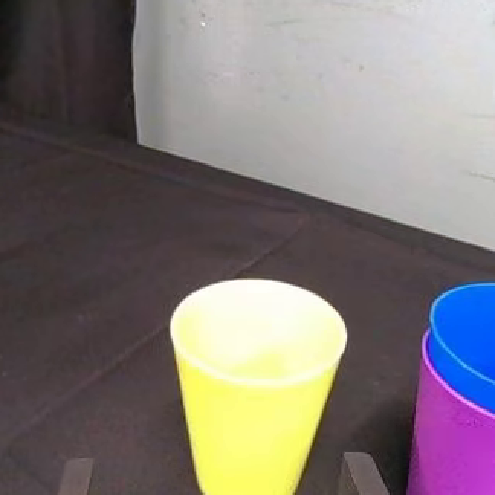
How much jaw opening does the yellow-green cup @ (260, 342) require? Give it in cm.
roughly 5.5 cm
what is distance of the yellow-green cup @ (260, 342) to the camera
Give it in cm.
roughly 25.4 cm
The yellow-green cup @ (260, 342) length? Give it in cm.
roughly 9.3 cm
